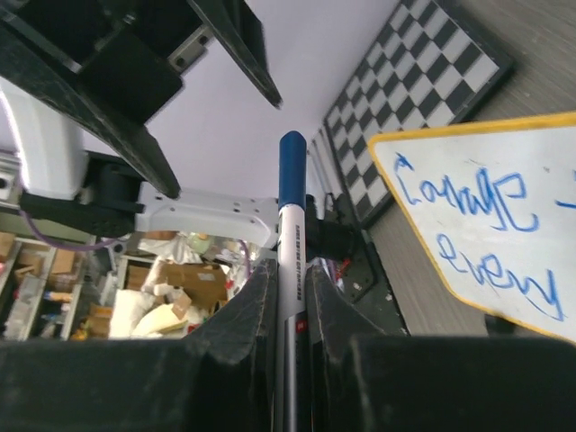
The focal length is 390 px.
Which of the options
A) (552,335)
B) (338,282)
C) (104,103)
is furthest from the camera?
(338,282)

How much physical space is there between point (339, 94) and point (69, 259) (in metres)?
3.896

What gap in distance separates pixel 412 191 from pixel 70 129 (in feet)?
1.090

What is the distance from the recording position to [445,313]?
0.453 m

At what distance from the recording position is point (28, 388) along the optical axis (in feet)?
0.107

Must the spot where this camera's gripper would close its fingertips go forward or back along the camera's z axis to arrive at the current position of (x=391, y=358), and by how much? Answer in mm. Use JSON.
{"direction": "back", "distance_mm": 115}

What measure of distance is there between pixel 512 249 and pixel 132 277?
417.2 centimetres

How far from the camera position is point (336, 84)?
0.782m

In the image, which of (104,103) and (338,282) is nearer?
(104,103)

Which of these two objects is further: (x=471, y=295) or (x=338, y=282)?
(x=338, y=282)

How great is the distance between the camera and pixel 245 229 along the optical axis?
0.555m

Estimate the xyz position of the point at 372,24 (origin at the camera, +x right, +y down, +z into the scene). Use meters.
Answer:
(0.154, -0.348, 0.704)

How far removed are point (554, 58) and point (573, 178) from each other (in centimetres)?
27.1

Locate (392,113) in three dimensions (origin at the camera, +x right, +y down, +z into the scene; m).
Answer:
(0.163, -0.158, 0.600)

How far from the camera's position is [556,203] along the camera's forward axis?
0.745 ft

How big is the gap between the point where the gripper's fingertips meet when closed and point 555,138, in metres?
0.160

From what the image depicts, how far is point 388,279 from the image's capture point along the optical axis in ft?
1.823

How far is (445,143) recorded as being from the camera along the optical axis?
0.272 meters

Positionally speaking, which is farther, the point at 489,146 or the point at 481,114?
the point at 481,114

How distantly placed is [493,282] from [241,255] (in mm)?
745

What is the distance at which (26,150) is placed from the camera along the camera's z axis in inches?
15.56

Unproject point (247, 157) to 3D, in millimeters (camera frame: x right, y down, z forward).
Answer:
(-91, -130, 883)

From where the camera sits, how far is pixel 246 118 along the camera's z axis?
0.813 meters

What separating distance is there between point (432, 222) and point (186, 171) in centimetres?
64.8

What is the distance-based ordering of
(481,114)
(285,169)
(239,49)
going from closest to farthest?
1. (285,169)
2. (239,49)
3. (481,114)

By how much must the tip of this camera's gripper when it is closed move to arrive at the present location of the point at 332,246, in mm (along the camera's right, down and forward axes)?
(69, 28, 465)

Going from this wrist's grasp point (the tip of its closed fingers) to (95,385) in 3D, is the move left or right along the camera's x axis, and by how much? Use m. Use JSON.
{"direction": "left", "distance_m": 0.018}
